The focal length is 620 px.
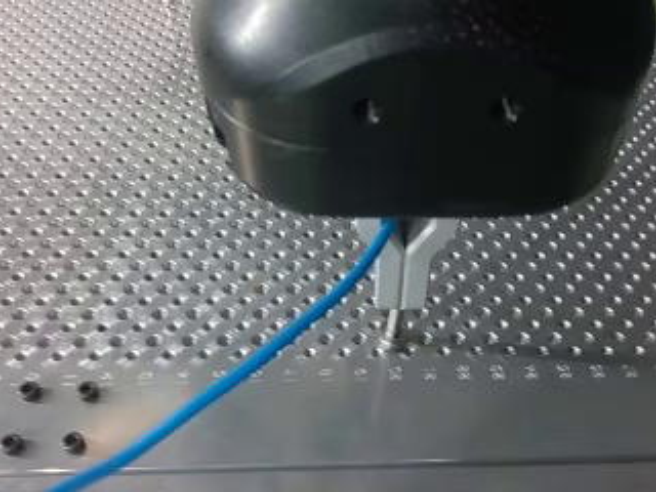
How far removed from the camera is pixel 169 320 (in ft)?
1.23

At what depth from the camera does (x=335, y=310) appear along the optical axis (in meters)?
0.39

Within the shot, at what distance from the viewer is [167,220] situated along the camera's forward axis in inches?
17.24

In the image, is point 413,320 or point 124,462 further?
point 413,320

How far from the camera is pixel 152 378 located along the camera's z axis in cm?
34.8

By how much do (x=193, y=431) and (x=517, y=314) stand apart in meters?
0.21

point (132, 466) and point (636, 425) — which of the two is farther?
point (636, 425)

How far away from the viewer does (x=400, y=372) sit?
356 millimetres

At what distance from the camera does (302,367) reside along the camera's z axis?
0.35m

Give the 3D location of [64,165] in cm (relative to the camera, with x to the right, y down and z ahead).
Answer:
(-19.6, -6.0, 47.7)

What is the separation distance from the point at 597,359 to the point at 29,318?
13.30 inches

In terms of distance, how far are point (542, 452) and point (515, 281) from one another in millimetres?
121

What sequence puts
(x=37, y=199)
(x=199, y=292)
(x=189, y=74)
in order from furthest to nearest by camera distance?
(x=189, y=74)
(x=37, y=199)
(x=199, y=292)

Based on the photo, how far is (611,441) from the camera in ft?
1.08

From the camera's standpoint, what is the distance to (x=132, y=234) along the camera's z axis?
0.43 meters

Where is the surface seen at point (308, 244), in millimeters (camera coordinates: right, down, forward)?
(-13, -1, 427)

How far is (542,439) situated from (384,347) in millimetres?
100

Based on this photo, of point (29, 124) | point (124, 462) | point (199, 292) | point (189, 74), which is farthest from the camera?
point (189, 74)

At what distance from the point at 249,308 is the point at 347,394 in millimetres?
85

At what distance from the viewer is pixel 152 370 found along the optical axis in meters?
0.35

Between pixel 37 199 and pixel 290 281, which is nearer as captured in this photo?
pixel 290 281

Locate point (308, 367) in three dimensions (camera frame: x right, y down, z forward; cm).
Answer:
(-1.1, 7.0, 35.5)

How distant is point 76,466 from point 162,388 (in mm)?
56
